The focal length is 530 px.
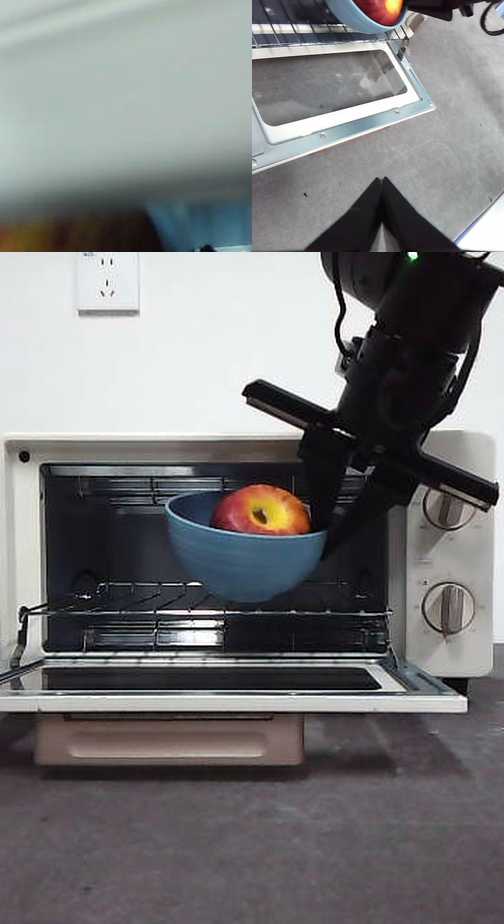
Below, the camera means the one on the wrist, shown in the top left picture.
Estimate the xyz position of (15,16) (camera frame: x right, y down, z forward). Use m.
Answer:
(-0.034, -0.034, 0.170)

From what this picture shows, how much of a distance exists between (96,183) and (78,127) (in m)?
0.02

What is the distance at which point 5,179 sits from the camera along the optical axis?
0.17m

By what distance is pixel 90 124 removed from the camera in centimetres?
16.3

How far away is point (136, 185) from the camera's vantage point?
0.16m

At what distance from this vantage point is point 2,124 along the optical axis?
0.17 meters

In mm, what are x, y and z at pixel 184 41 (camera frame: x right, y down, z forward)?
(17, -24, 150)

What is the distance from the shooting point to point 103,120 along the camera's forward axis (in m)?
0.16

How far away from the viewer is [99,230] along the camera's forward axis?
108 millimetres

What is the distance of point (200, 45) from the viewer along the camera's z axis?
148 millimetres

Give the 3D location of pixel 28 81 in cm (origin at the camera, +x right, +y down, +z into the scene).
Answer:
(-3.0, -1.4, 17.0)

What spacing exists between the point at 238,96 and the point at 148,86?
0.03 metres

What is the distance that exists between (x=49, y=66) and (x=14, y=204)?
0.149 feet

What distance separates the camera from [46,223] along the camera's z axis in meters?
0.11

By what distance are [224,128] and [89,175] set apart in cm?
4.4

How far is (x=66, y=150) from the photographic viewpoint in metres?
0.17
